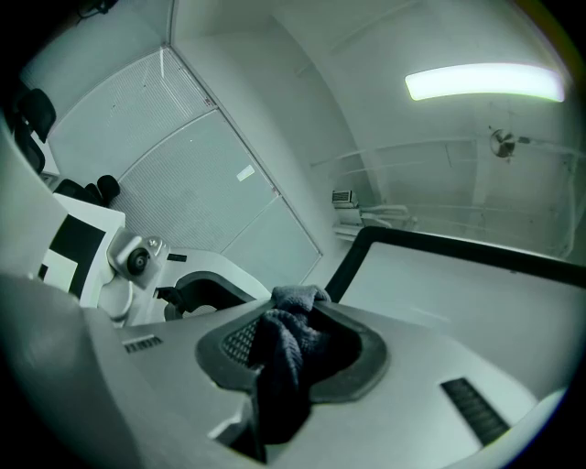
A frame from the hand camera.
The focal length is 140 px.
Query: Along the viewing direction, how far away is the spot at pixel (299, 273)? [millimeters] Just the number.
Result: 1879
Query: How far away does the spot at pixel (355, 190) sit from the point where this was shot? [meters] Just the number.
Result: 2.235
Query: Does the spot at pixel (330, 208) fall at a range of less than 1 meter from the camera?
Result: nope
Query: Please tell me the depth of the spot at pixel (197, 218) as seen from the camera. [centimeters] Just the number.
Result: 108.9
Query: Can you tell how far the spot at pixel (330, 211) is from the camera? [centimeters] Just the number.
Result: 203.9
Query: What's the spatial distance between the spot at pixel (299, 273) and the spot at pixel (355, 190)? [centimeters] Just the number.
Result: 169.5
